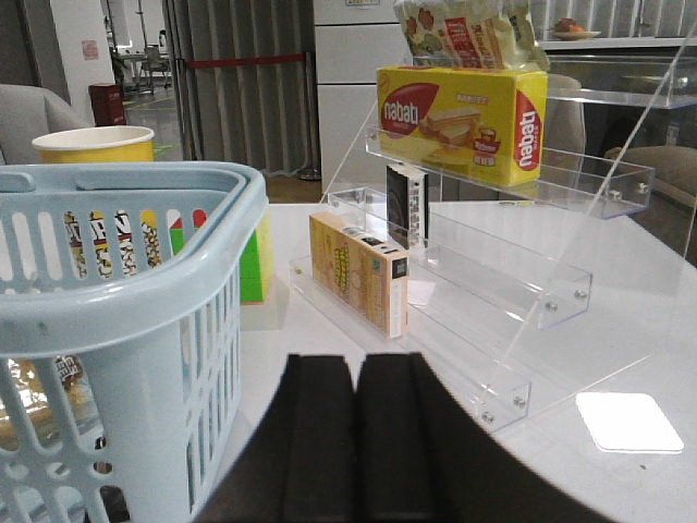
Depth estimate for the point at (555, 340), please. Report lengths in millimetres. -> 502 mm.
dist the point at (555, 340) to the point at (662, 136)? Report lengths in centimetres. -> 20.6 cm.
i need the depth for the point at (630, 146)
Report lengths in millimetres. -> 367 mm.
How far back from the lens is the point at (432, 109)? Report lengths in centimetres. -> 51.1 cm.
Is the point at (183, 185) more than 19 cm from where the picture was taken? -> Yes.
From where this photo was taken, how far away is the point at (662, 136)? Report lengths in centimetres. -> 37.9 cm.
